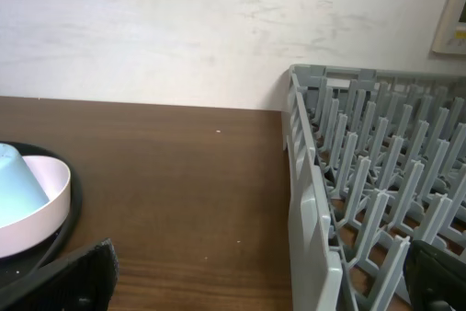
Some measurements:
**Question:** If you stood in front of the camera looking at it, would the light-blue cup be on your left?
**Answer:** no

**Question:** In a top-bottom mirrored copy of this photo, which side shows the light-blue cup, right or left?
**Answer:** left

